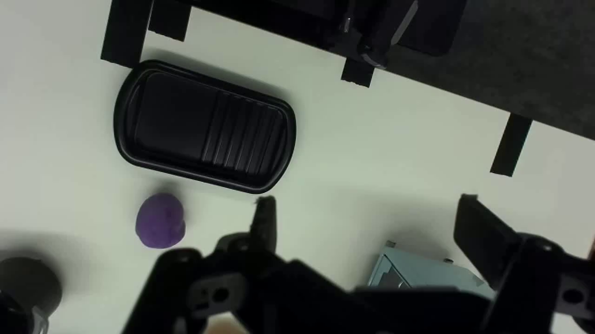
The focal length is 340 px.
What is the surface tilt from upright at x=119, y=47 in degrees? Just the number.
89
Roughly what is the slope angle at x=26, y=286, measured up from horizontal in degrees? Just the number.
85
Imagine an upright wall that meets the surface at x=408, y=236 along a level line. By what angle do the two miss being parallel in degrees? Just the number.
90
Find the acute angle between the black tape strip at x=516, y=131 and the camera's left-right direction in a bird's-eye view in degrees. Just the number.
77
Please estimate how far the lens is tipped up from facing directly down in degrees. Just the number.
18
